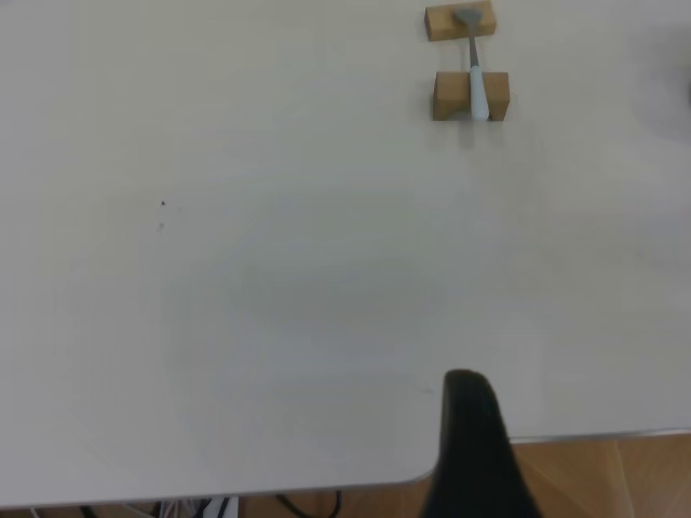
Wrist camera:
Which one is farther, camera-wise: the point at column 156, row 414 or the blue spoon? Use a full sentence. As for the point at column 156, row 414 and the blue spoon, the farther away is the blue spoon.
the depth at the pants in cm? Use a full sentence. I'd need a view that shows the pants, and this one doesn't.
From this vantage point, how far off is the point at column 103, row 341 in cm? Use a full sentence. The point at column 103, row 341 has a depth from the camera of 50.1 cm.
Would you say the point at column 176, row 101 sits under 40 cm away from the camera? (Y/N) N
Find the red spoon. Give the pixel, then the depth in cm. I'd need a view that shows the red spoon, and this one doesn't.
